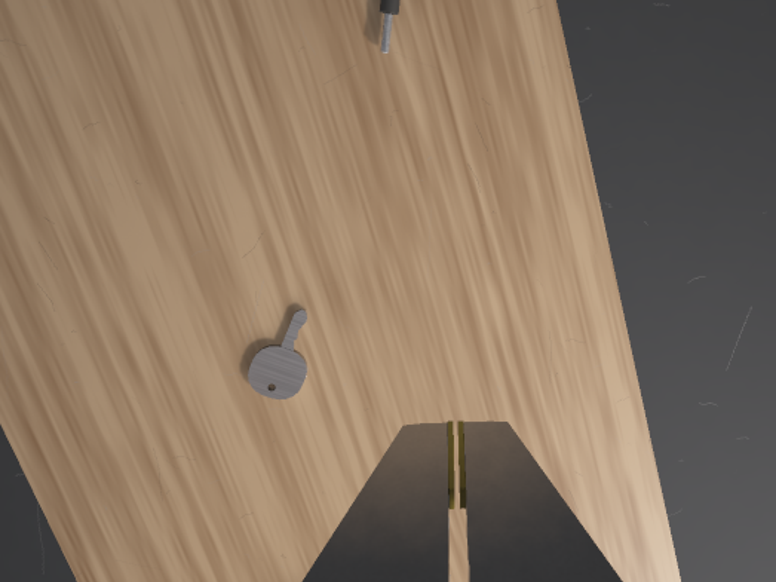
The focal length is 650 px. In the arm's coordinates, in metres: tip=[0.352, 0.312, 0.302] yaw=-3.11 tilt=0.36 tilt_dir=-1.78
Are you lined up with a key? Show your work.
Key: pixel (281, 364)
Where the gripper would land: (414, 222)
Offset right in the image ≈ -0.069 m
Offset up in the image ≈ -0.070 m
Image right, in the arm's axes = (cos(yaw), sin(yaw)) = (cos(-3.11), sin(-3.11)) = (-1.000, -0.032)
Image up, in the arm's axes = (-sin(yaw), cos(yaw)) = (0.032, -1.000)
Move = offset right * image right + offset up * image up = -0.069 * (-1.000, -0.032) + (-0.070) * (0.032, -1.000) = (0.067, 0.072) m
Target = tip + move = (0.352, 0.312) + (0.067, 0.072) = (0.419, 0.384) m
Distance to move = sqrt(0.067^2 + 0.072^2) = 0.098 m
Lined up (within 0.02 m)? 0.098 >= 0.02, so no
